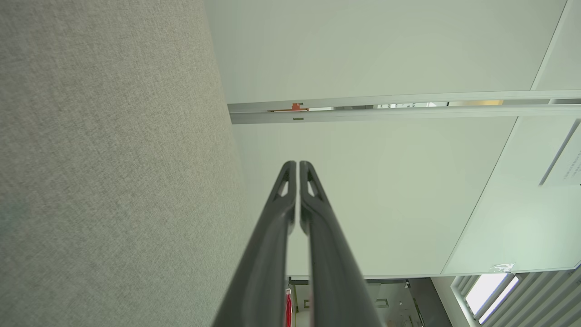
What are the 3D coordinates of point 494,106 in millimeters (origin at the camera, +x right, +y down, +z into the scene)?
(638, -158, 665)

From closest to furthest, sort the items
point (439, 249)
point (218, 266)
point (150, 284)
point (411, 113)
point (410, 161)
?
1. point (150, 284)
2. point (218, 266)
3. point (411, 113)
4. point (410, 161)
5. point (439, 249)

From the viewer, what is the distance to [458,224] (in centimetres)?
93.0

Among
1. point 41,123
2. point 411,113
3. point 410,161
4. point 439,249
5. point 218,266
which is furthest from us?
point 439,249

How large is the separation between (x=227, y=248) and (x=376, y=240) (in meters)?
0.855

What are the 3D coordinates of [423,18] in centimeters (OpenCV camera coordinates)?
(35.8, -37.0, 57.5)

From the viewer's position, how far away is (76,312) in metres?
0.131

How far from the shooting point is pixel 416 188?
2.785 ft

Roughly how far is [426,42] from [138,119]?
72.1 centimetres

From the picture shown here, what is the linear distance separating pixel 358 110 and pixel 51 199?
71.8 centimetres

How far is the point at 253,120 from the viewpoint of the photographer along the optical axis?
2.489 feet

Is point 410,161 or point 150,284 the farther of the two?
point 410,161

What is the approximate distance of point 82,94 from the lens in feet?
0.449

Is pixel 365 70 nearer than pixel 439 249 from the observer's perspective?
Yes

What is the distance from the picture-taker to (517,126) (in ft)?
2.295

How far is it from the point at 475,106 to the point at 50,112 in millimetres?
919

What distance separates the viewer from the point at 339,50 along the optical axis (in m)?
0.632

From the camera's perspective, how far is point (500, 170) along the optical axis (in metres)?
0.782

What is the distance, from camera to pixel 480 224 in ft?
3.007

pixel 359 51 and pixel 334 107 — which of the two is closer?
pixel 359 51

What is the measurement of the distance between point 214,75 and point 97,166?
9.22 inches

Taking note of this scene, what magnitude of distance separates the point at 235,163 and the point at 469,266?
4.235 ft

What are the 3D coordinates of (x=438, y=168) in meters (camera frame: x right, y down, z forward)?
(0.546, 0.042, 0.800)
